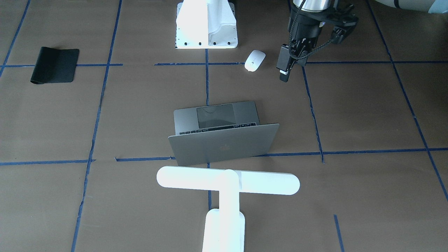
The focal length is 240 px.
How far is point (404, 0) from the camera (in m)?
0.708
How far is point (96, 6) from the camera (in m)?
1.105
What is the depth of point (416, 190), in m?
0.817
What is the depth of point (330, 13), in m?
0.487
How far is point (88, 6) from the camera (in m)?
1.098
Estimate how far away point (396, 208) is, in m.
0.789
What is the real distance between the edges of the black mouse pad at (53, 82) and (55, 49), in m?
0.156
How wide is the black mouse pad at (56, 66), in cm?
14.4
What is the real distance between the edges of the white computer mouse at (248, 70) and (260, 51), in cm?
11.1
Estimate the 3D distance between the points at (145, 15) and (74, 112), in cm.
53.3
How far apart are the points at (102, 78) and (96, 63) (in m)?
0.080
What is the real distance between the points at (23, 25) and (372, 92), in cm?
149.1
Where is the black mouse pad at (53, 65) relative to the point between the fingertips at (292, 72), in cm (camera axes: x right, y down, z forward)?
-85.9, -10.3, 32.8
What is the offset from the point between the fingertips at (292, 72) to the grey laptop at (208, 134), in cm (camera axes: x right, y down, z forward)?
-22.0, 16.2, 2.1
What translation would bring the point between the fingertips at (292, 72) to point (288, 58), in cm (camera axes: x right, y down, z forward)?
-3.6, -0.8, -10.1
